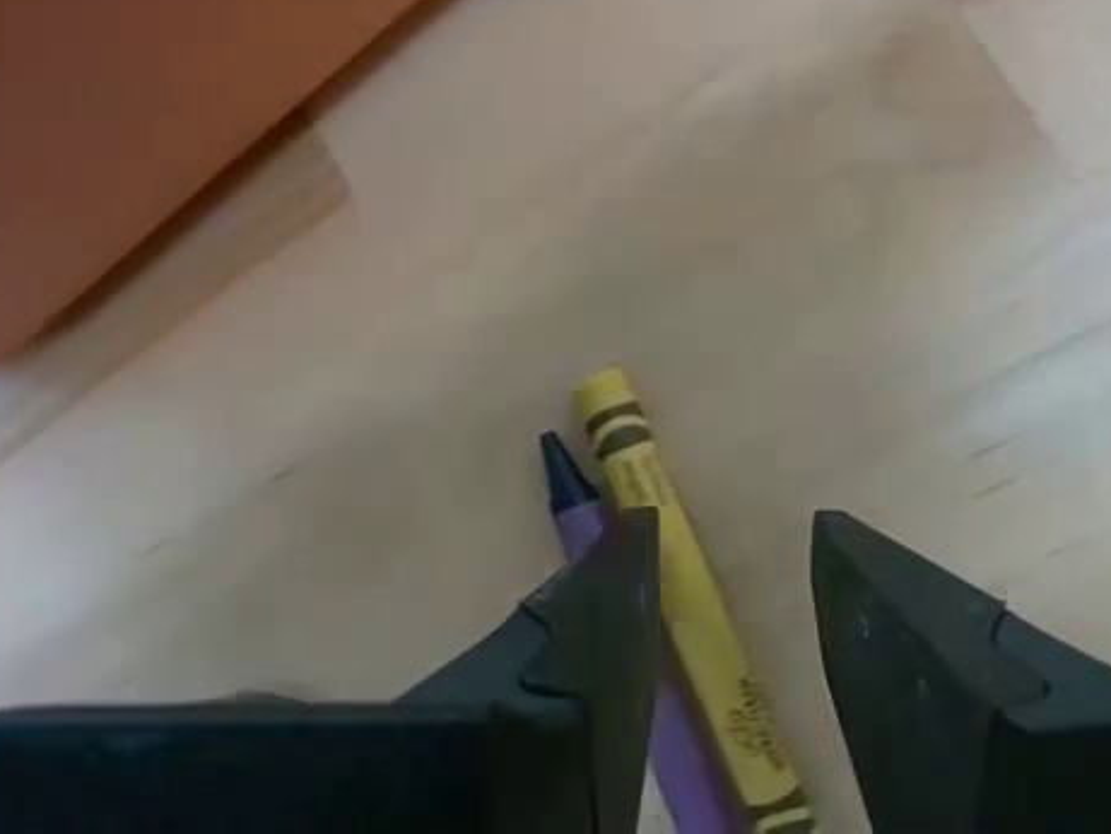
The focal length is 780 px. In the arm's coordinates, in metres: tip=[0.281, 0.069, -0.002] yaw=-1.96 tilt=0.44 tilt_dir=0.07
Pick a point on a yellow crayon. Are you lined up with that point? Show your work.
Yellow crayon: at (692, 603)
Going straight down, the gripper lands at: (746, 535)
Offset right in the picture ≈ -0.007 m
Offset up in the picture ≈ -0.009 m
Picture right, in the arm's axes = (cos(yaw), sin(yaw)) = (cos(-1.96), sin(-1.96)) = (-0.379, -0.925)
Picture up, in the arm's axes = (-sin(yaw), cos(yaw)) = (0.925, -0.379)
Move = offset right × picture right + offset up × picture up = -0.007 × (-0.379, -0.925) + (-0.009) × (0.925, -0.379) = (-0.006, 0.010) m
Goal = tip + move = (0.281, 0.069) + (-0.006, 0.010) = (0.275, 0.079) m
Distance to move = √((-0.006)² + 0.010²) = 0.012 m
Lined up (within 0.02 m)? 0.012 < 0.02, so yes
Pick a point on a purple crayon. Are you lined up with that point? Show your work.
Purple crayon: at (572, 502)
Going straight down, the gripper lands at: (746, 535)
Offset right in the picture ≈ -0.026 m
Offset up in the picture ≈ 0.006 m
Picture right, in the arm's axes = (cos(yaw), sin(yaw)) = (cos(-1.96), sin(-1.96)) = (-0.379, -0.925)
Picture up, in the arm's axes = (-sin(yaw), cos(yaw)) = (0.925, -0.379)
Move = offset right × picture right + offset up × picture up = -0.026 × (-0.379, -0.925) + 0.006 × (0.925, -0.379) = (0.015, 0.022) m
Goal = tip + move = (0.281, 0.069) + (0.015, 0.022) = (0.296, 0.091) m
Distance to move = √(0.015² + 0.022²) = 0.027 m
Lined up (within 0.02 m)? 0.027 ≥ 0.02, so no
